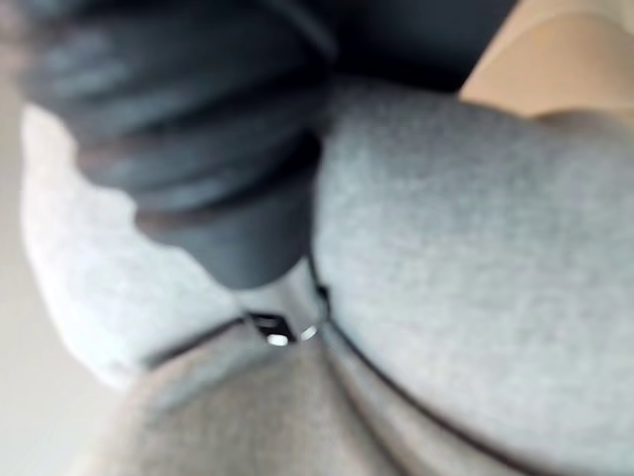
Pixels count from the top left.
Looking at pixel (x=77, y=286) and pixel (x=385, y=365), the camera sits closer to pixel (x=385, y=365).
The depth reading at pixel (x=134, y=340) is 8.8 cm.
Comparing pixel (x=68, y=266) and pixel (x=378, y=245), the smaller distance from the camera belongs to pixel (x=378, y=245).
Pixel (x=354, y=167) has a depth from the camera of 7.1 cm.
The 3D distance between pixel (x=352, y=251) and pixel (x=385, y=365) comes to 3.0 cm.
